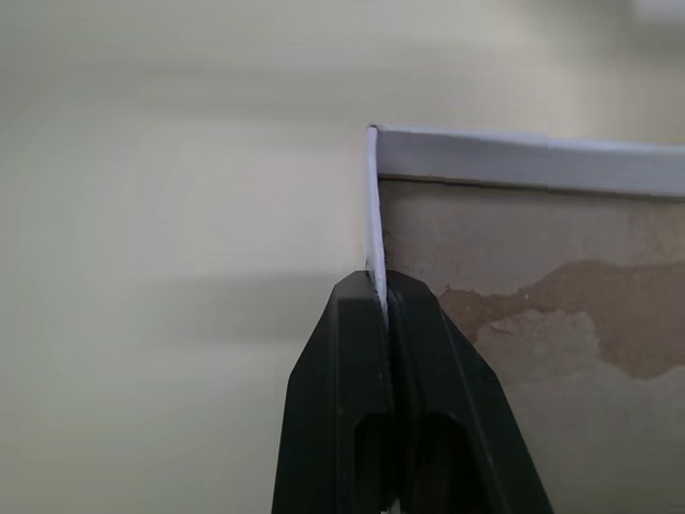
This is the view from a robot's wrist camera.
depth to the surface at (391, 466)	6.3 cm
depth to the thin white wall at (374, 215)	8.9 cm
distance between the surface at (659, 299) and the surface at (469, 145)	6.7 cm
line length the thin white wall at (374, 215) to the surface at (450, 346)	3.4 cm
the surface at (659, 299) or the surface at (450, 346) in front	the surface at (450, 346)
estimated depth of the surface at (514, 295)	10.6 cm
